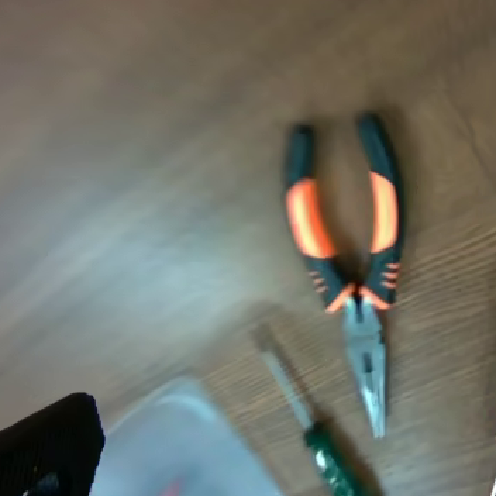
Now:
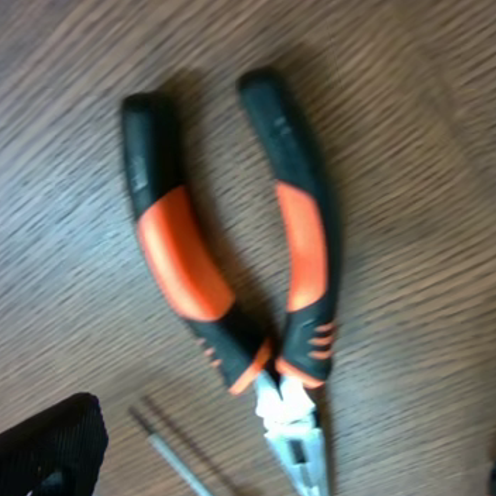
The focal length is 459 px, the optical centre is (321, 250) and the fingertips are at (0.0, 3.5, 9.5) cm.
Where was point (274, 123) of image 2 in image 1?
[372, 139]
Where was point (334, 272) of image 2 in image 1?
[401, 231]
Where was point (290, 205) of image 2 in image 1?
[378, 185]
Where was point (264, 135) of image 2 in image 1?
[367, 147]
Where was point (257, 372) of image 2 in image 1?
[346, 297]
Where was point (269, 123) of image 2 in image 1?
[370, 139]
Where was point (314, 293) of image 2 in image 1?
[388, 242]
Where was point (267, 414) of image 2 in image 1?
[348, 330]
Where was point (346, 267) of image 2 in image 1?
[407, 233]
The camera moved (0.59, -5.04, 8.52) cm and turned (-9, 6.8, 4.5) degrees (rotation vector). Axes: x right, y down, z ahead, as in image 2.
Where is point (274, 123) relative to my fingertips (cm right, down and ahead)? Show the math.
In image 1: (372, 139)
Lens distortion: small
Without the rotation = (372, 139) rotated by (9, -6.8, -4.5) degrees = (306, 58)
Disparity in y = 58 - 123 = -65 px
Pixels from centre = 58 - 250 = -192 px
Depth = (focal length * move down - pixels from centre * move ahead) / disparity = (459 * (-5.04) - (-192) * 8.52) / (-65) = (-2313.36 - (-1635.84)) / (-65) = -677.52 / (-65) = 10.4 cm
Right of the camera = (x - centre x) * depth / focal length = (274 - 321) * 10.4 / 459 = -1.1 cm
Down from the camera = (y - centre y) * depth / focal length = (123 - 250) * 10.4 / 459 = -2.9 cm
From the fingertips = (right, down, depth) - fingertips = (-1.1, -2.9, 10.4) - (0.0, 3.5, 9.5) = (-1.1, -6.4, 0.9) cm
Would the fingertips close on that exact spot? no
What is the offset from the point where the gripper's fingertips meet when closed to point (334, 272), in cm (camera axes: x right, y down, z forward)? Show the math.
In image 1: (401, 231)
Lens distortion: small
Without the rotation = (401, 231) rotated by (9, -6.8, -4.5) degrees = (342, 154)
Disparity in y = 154 - 272 = -118 px
Pixels from centre = 154 - 250 = -96 px
Depth = (focal length * move down - pixels from centre * move ahead) / disparity = (459 * (-5.04) - (-96) * 8.52) / (-118) = (-2313.36 - (-817.92)) / (-118) = -1495.44 / (-118) = 12.7 cm
Right of the camera = (x - centre x) * depth / focal length = (334 - 321) * 12.7 / 459 = 0.4 cm
Down from the camera = (y - centre y) * depth / focal length = (272 - 250) * 12.7 / 459 = 0.6 cm
From the fingertips = (right, down, depth) - fingertips = (0.4, 0.6, 12.7) - (0.0, 3.5, 9.5) = (0.4, -2.9, 3.2) cm
Would the fingertips close on that exact spot? no
